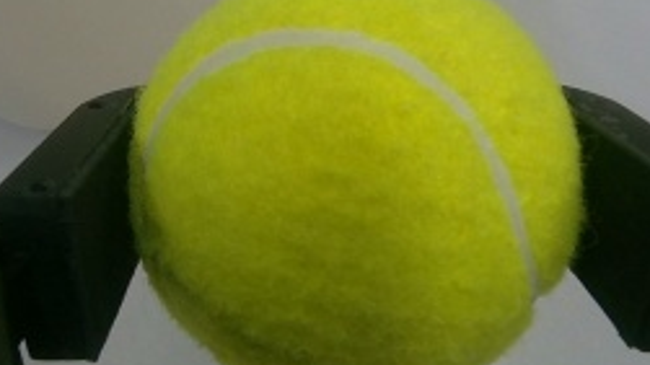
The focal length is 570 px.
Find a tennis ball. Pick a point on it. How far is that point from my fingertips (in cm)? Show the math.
Where the fingertips would meet: pixel (346, 167), depth ≈ 11.2 cm
Tennis ball: pixel (358, 179), depth ≈ 6.8 cm
Ahead = object depth − fingertip depth = 6.8 − 11.2 = -4.4 cm
Right of the fingertips ≈ -0.2 cm
Down from the fingertips ≈ -0.1 cm
Straight-line distance = √(ahead² + right² + down²) = √((-4.4)² + (-0.2)² + (-0.1)²) = 4.4 cm
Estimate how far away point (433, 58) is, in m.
0.071
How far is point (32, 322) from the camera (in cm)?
7.4
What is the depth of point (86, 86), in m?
0.197
